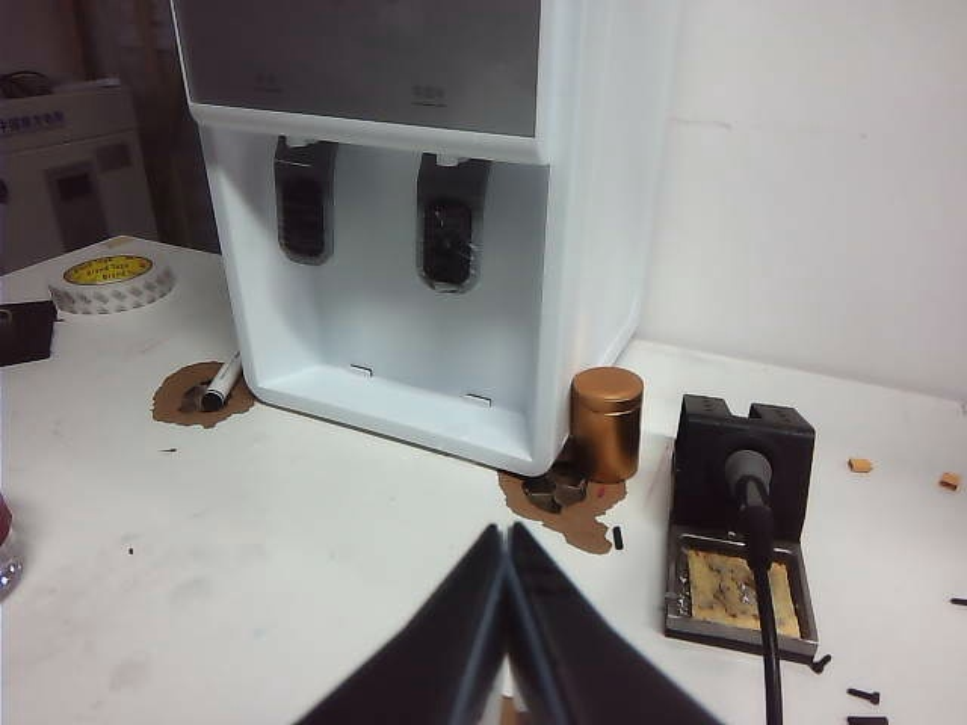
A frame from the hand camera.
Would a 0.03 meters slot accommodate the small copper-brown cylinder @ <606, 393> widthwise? no
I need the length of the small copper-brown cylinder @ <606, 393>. 0.08 meters
